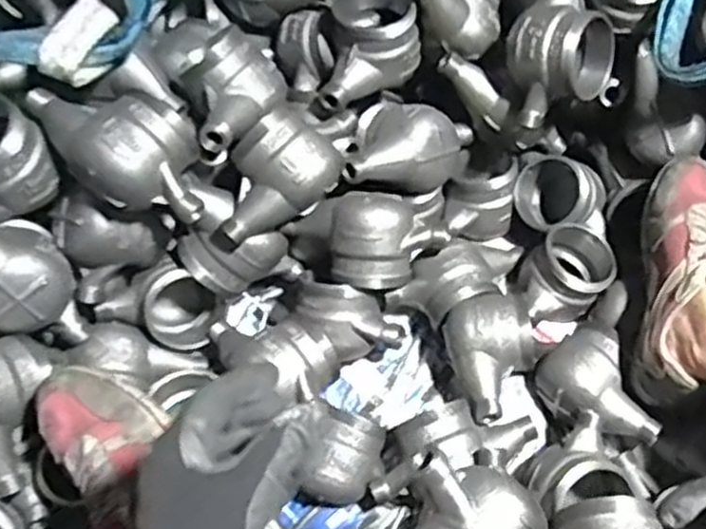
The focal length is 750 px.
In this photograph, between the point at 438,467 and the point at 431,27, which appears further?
the point at 431,27

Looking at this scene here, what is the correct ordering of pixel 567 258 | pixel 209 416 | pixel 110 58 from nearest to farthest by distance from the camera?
pixel 209 416 < pixel 110 58 < pixel 567 258

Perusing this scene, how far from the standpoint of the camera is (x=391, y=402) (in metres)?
0.753

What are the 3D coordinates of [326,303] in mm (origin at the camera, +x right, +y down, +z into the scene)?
(-20, 38, 721)

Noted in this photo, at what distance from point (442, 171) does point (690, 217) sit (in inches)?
9.70

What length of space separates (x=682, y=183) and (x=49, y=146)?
0.556m

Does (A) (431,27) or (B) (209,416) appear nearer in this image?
(B) (209,416)

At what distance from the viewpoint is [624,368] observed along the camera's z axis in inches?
26.27

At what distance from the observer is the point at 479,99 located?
30.10 inches

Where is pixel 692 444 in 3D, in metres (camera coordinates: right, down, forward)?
(0.311, 0.165, 0.631)

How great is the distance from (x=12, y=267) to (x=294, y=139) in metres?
0.253

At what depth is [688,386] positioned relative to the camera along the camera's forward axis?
1.950 ft

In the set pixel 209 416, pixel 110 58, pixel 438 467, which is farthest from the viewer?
pixel 110 58

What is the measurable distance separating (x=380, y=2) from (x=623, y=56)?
24.2 cm

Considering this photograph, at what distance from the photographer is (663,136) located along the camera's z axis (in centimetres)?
69.5

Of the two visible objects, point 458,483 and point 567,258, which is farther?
point 567,258

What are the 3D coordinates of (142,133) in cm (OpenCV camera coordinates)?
(-16.3, -10.4, 65.2)

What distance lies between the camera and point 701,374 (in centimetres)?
58.7

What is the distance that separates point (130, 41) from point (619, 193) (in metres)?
0.484

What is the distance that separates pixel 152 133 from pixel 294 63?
197 mm

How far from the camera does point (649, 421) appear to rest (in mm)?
646

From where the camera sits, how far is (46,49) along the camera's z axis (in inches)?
25.87

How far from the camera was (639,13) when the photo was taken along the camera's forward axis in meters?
0.685
